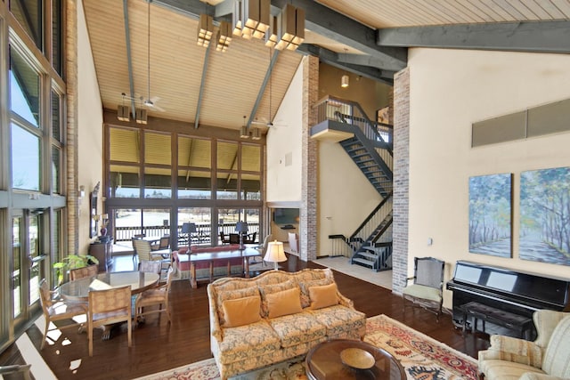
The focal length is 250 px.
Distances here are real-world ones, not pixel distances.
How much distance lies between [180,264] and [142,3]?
6943 mm

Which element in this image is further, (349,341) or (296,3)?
(296,3)

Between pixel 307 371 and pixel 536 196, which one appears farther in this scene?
pixel 536 196

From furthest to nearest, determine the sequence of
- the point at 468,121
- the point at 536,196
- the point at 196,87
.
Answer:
the point at 196,87 → the point at 468,121 → the point at 536,196

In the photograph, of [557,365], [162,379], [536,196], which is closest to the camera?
[557,365]

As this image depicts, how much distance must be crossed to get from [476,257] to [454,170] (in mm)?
1546

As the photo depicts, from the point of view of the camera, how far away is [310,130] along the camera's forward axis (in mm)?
8703

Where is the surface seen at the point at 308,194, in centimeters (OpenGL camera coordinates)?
(81, -15, -867)

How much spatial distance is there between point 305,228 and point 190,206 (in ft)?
16.3

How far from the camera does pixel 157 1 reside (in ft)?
20.4

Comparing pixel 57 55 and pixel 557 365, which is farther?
pixel 57 55

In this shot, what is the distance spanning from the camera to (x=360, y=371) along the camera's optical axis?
7.77ft

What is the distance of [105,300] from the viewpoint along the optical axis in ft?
11.1

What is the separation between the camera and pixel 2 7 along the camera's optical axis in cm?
326

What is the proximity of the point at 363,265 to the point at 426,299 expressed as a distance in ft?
11.7

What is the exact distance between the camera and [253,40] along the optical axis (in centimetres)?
834

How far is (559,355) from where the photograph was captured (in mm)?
2352

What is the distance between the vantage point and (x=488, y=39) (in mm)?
3928

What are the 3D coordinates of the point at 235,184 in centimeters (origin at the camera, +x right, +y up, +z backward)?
(-222, 24, -1137)

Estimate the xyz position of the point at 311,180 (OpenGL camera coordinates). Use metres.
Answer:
(0.90, 0.34, -8.70)

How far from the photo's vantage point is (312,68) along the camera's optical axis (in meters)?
8.80

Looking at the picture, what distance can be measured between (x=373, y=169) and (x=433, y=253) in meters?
5.02

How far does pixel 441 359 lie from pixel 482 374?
0.77 meters
